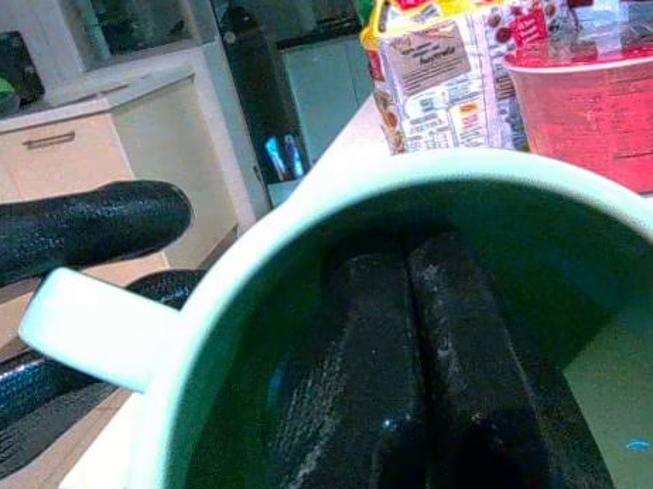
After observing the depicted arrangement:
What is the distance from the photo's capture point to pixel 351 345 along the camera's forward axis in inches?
2.46

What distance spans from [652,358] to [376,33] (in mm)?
348

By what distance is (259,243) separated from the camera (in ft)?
0.25

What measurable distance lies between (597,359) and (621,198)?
4.5 cm

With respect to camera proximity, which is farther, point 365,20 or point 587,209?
point 365,20

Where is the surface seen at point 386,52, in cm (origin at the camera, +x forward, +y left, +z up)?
(39.5, -4.3, 13.7)

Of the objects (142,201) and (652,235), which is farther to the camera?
(142,201)

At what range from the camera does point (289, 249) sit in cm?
7.7

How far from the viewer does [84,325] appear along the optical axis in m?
0.09

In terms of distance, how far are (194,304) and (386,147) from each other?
1.591 feet

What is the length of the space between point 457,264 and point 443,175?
0.01 meters

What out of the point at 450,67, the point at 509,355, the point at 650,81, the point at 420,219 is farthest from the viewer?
the point at 450,67

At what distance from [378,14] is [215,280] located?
36.5 centimetres

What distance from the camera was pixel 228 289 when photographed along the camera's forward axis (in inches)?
2.99

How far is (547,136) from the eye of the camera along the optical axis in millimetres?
338

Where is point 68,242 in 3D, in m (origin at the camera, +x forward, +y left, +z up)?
(0.089, 0.040, 0.000)

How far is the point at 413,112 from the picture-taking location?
0.41 metres

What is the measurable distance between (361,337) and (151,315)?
3.8 centimetres

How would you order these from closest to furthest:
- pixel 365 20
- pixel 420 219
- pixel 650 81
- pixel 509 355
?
pixel 509 355 < pixel 420 219 < pixel 650 81 < pixel 365 20

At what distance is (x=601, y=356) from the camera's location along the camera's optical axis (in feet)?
0.35

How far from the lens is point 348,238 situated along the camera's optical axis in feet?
0.27

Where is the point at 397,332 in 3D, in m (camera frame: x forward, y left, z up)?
(0.064, -0.008, -0.010)

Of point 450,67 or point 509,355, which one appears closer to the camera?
point 509,355
